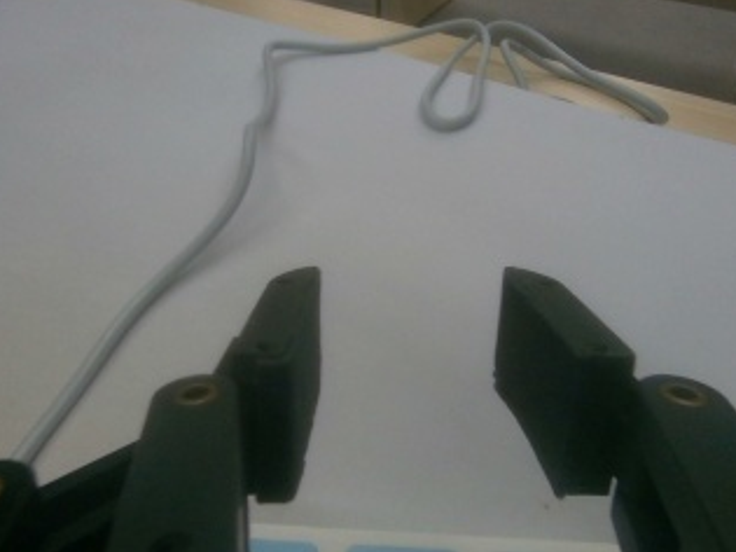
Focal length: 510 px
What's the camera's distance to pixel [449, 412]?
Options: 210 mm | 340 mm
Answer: 210 mm
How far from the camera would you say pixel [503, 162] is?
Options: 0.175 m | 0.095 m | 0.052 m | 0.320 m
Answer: 0.320 m
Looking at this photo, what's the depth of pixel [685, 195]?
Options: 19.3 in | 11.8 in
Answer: 11.8 in
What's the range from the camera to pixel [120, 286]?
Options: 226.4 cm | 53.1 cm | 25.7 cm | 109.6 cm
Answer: 25.7 cm
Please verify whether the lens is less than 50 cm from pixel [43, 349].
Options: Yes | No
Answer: Yes
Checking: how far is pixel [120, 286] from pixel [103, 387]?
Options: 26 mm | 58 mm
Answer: 58 mm
